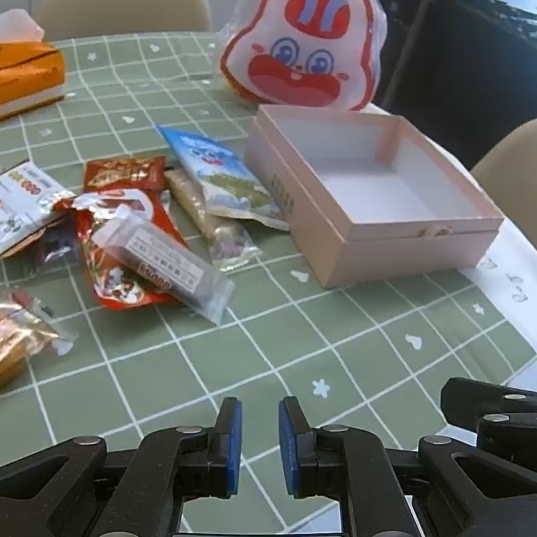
(1) Imagine wiping the image blank with a sideways stroke beginning at the right border. Does the pink box near (373,202) vanish ahead of the centre point?
Solution: Yes
(2) As a diptych made by cutting this image in two, which panel shows the part of the pink box near (373,202), right or left?
Solution: Right
